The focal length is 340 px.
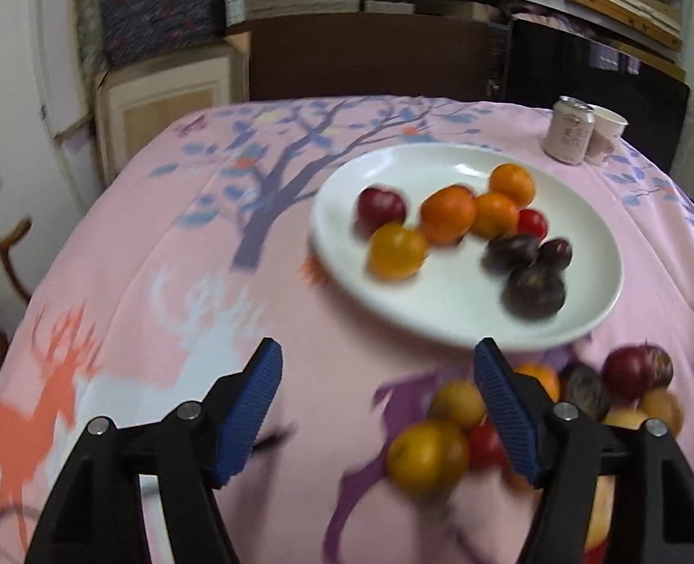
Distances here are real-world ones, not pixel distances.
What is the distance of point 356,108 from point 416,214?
0.970ft

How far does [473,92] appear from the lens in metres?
0.98

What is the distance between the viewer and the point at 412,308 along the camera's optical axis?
8.41 inches

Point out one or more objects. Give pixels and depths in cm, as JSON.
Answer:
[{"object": "white plate", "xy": [591, 232], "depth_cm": 24.2}, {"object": "bench", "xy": [162, 282], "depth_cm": 23.9}]

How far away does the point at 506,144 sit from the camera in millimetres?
414

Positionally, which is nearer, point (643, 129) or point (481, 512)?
point (481, 512)

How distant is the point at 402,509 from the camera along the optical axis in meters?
0.14

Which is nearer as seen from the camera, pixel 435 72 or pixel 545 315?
pixel 545 315

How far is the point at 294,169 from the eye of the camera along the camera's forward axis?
35.4 centimetres

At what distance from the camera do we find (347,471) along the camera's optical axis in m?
0.16

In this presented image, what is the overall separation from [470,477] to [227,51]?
1.20m

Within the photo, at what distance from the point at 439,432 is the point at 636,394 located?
135 millimetres

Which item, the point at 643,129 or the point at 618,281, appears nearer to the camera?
the point at 618,281

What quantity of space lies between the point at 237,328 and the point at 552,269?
0.23 meters

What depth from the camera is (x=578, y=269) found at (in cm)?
23.0

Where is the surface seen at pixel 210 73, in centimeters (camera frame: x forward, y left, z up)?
(89.7, 47.1, 67.4)

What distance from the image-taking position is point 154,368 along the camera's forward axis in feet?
0.62

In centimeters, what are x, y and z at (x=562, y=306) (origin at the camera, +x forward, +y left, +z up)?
(19.4, -14.4, -1.9)
